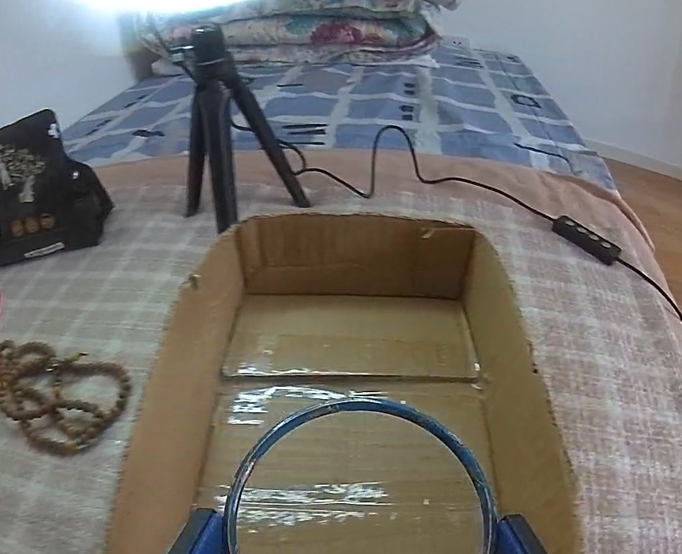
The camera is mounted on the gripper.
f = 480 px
<question>Give the depth of the box @ 505,349 relative to the camera.
[1] 9 inches
[2] 16 inches</question>
<answer>[1]</answer>
<question>Can you measure the black tripod @ 215,127 to the box @ 505,349?
[1] 10 inches
[2] 19 inches</question>
<answer>[1]</answer>
<question>Can you estimate how far the surface at 598,396 is from the black bag @ 0,203?
[1] 21 inches
[2] 33 inches
[3] 9 inches
[4] 14 inches</question>
<answer>[1]</answer>
<question>How far does the camera sit from the black tripod @ 215,127?
[1] 28 inches
[2] 13 inches
[3] 59 inches</question>
<answer>[2]</answer>
<question>How far is the surface at 365,200 from where the picture was taken?
[1] 28 inches
[2] 18 inches</question>
<answer>[2]</answer>
<question>The surface at 361,223 or the black bag @ 0,203: which one is farther away from the camera?
[1] the surface at 361,223
[2] the black bag @ 0,203</question>
<answer>[2]</answer>
